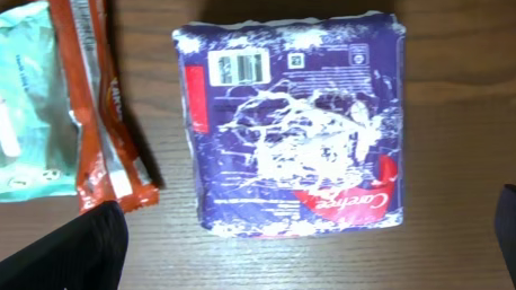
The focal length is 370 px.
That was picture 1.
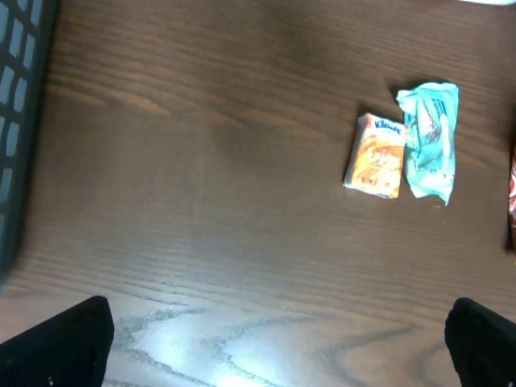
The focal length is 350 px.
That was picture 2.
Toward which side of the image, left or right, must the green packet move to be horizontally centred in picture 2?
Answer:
left
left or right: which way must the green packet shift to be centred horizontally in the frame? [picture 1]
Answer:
right
